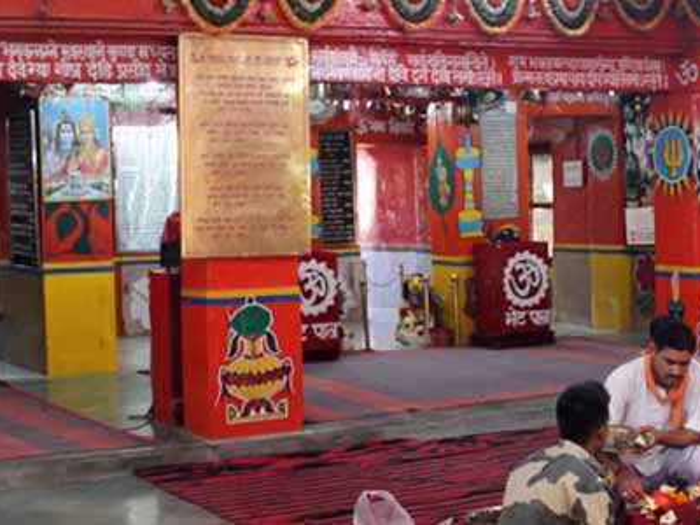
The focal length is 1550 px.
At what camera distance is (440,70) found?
400 inches

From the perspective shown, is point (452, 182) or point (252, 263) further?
point (452, 182)

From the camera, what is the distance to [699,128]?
11.3 meters

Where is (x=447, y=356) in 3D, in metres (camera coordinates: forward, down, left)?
(13.24, 0.80, -0.83)

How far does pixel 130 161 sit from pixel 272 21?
6510mm

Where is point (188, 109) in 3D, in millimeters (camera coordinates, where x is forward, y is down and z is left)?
(9175, -912, 964)

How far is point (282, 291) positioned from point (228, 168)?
851 millimetres

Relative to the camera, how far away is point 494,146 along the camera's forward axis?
557 inches

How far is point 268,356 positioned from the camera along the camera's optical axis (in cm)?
952

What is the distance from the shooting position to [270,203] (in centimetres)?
948

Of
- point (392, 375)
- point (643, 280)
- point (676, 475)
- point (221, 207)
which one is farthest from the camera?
point (643, 280)

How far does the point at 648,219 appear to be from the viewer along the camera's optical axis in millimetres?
15028

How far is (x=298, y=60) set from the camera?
374 inches

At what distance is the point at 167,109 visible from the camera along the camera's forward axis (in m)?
15.6

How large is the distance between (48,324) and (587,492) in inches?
353

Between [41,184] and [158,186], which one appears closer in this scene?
[41,184]

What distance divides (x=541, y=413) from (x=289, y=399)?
1974 mm

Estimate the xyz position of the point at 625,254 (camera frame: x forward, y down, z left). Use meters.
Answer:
(15.49, -0.08, -2.73)

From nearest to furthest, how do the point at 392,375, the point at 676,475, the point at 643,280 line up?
the point at 676,475 < the point at 392,375 < the point at 643,280

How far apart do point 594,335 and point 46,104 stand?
577 cm

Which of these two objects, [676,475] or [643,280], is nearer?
[676,475]

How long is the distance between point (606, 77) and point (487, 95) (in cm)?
291

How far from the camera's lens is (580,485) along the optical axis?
441cm
